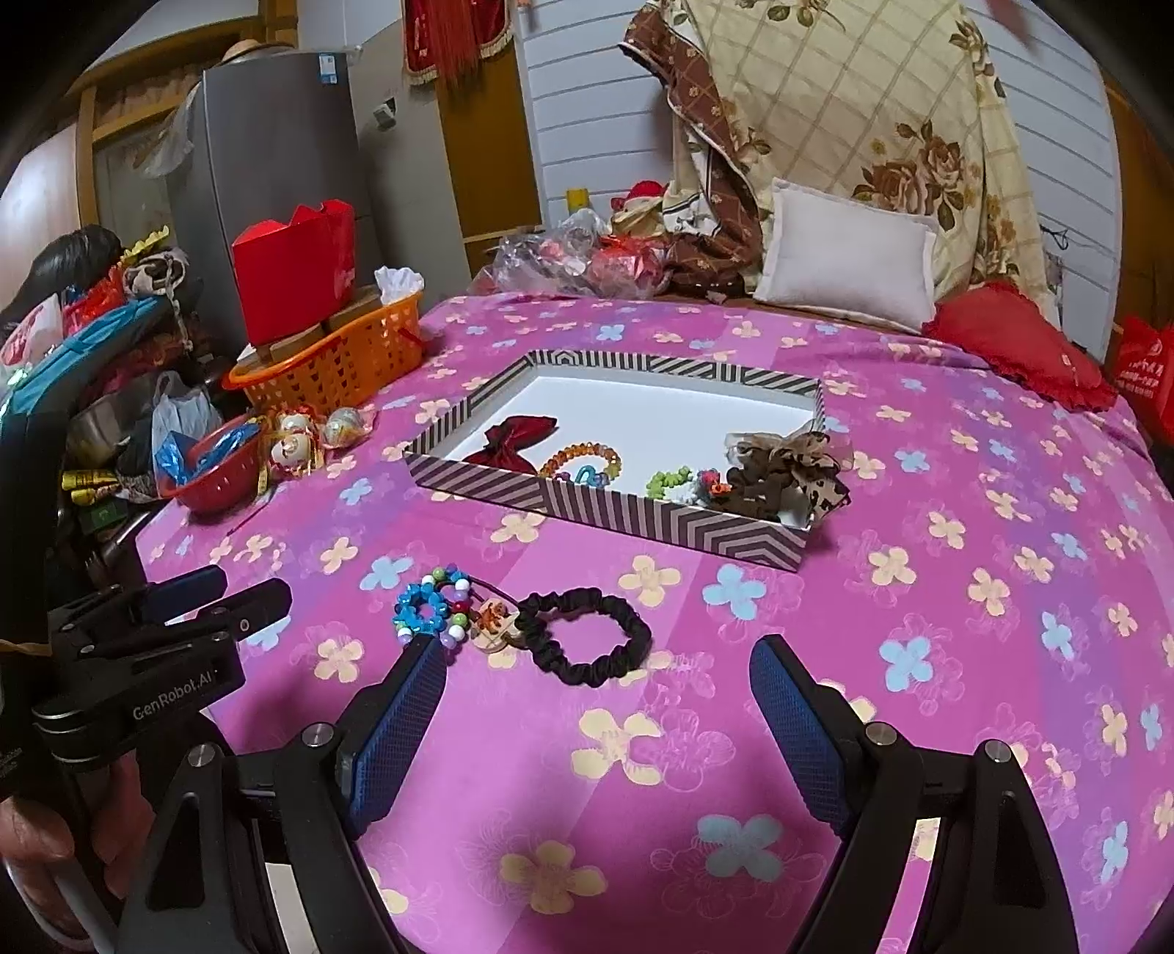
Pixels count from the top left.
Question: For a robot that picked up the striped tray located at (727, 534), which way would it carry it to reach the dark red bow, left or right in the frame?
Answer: left

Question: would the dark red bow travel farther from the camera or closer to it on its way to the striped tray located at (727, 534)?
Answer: closer

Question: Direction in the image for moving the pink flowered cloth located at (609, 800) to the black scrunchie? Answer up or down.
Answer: up

